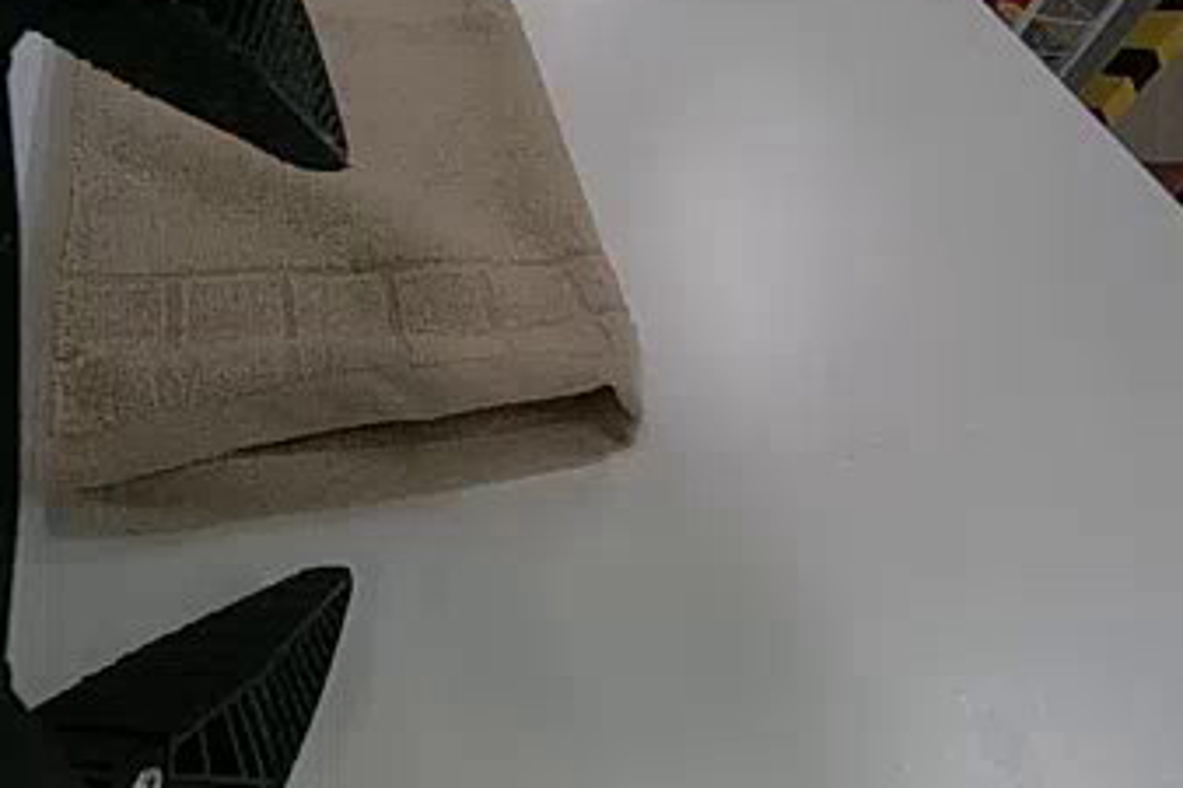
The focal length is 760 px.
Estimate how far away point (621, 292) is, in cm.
27.6
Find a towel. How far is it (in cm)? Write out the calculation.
Pixel: (341, 341)
Opposite edges: (58, 264), (582, 193)
Apparent size = √((582 - 58)² + (264 - 193)²) = 529 px
Physical size ≈ 16.6 cm
Distance from the camera = focal length · physical size / apparent size = 760 · 16.6 / 529 = 23.8 cm
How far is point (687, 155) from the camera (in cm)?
34.2
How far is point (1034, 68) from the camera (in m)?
0.516
